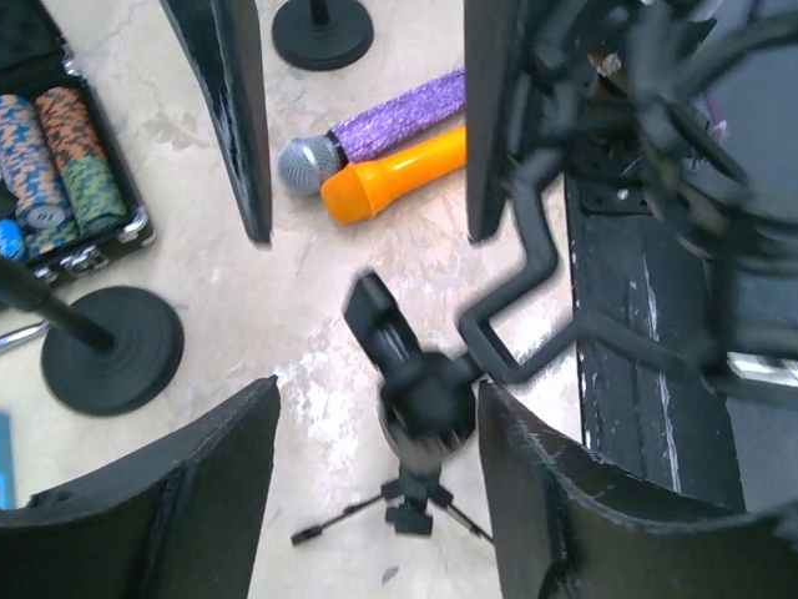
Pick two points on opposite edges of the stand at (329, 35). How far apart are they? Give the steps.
Real size ≈ 10.8 cm
Opposite edges: (272, 35), (373, 35)
Size in the image = 373 - 272 = 101 px
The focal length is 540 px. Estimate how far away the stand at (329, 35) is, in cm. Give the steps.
Distance from the camera = focal length × real size / size in the image = 540 × 10.8 / 101 = 57.7 cm
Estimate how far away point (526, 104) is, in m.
0.125
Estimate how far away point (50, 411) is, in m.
0.419
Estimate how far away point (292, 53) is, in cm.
55.9
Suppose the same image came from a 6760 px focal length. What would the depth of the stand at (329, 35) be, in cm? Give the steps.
Distance from the camera = focal length × real size / size in the image = 6760 × 10.8 / 101 = 722.9 cm
